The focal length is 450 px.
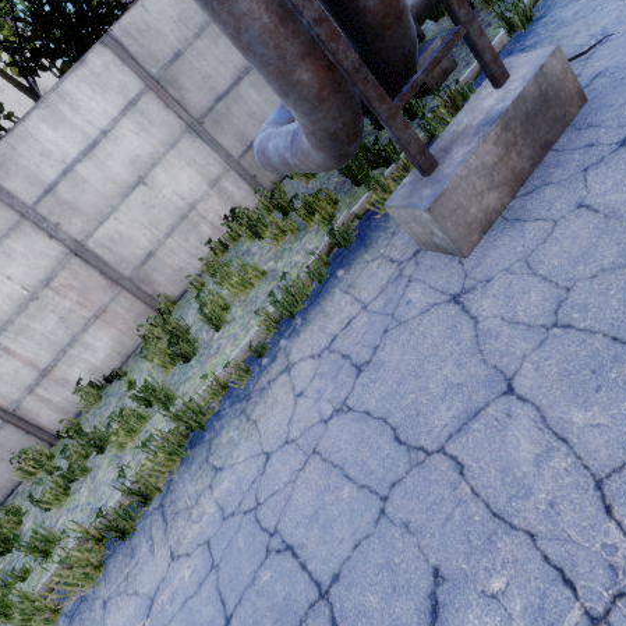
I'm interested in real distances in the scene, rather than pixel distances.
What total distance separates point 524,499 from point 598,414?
544 mm

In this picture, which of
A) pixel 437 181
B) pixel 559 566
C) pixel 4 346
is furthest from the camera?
pixel 4 346

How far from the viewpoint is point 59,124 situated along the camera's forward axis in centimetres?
678

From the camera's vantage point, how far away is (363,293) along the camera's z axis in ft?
14.0

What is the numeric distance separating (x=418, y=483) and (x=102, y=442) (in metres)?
5.11

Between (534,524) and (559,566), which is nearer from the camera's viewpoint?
(559,566)

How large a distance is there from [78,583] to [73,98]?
657 cm

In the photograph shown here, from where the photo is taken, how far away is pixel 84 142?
6.99 m

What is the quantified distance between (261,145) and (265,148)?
18 cm

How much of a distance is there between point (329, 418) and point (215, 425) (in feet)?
5.35

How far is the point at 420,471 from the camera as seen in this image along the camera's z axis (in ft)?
8.96

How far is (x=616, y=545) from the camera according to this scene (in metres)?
1.91

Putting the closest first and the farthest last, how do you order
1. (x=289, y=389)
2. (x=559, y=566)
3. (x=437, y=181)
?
1. (x=559, y=566)
2. (x=437, y=181)
3. (x=289, y=389)

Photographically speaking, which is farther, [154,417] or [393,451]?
[154,417]

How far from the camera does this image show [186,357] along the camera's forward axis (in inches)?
241

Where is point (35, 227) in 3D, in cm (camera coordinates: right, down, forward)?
(-448, -139, 705)

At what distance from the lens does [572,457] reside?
221 centimetres

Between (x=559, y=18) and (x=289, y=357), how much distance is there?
4889mm

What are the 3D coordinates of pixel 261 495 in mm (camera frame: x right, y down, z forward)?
(-399, 1380, 3570)

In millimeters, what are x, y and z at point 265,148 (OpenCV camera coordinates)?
(-597, -2072, 5403)

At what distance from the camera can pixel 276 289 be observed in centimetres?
566

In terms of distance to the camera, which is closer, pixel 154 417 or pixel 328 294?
pixel 328 294

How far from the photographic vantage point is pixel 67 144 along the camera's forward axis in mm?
6899
